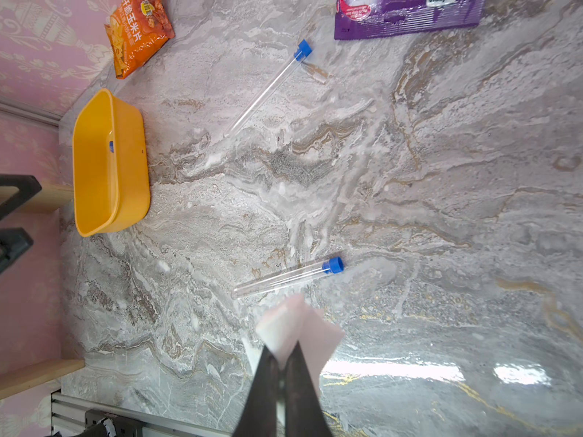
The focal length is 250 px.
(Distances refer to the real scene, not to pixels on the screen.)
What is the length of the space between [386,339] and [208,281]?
0.248 meters

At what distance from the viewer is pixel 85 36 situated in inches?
20.64

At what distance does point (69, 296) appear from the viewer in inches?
23.33

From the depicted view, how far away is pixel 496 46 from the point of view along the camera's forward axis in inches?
8.62

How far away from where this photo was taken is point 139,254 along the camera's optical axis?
457 mm

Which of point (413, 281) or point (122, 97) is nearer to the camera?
point (413, 281)

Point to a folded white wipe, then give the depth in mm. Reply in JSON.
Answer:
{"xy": [301, 329], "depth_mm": 92}

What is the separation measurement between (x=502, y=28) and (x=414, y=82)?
71 millimetres

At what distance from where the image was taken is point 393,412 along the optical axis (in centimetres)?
24.2

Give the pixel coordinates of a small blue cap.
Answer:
[111,146]

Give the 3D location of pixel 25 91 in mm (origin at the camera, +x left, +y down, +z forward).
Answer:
(727, -323, 620)

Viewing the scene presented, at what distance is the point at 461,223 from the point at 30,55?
2.967 feet

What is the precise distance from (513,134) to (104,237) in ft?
2.238

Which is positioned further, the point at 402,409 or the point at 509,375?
the point at 402,409

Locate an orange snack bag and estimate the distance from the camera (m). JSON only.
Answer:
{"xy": [140, 34], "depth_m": 0.436}

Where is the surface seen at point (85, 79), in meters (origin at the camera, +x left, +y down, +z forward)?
(0.561, -0.352, 0.627)

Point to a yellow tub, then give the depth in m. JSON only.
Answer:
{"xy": [132, 182], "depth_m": 0.411}

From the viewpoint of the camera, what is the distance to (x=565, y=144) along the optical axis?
7.75 inches

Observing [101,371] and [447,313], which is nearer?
[447,313]

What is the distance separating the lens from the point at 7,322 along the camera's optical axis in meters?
0.565

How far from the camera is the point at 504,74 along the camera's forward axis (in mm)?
215
